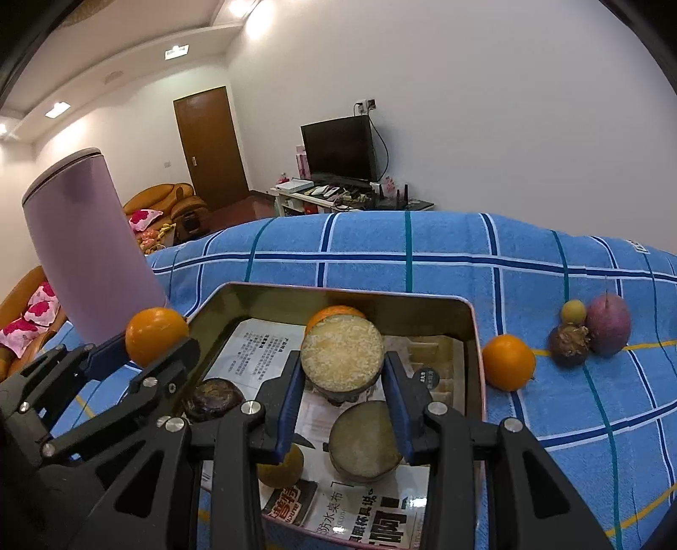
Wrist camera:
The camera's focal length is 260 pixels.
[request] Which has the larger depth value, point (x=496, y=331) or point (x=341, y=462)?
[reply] Point (x=496, y=331)
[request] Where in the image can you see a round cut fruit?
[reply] (x=342, y=354)
